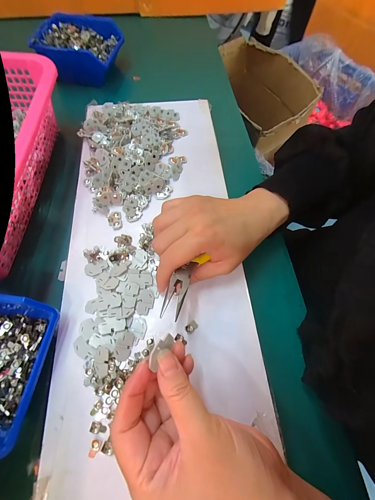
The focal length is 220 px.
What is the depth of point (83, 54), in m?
0.390
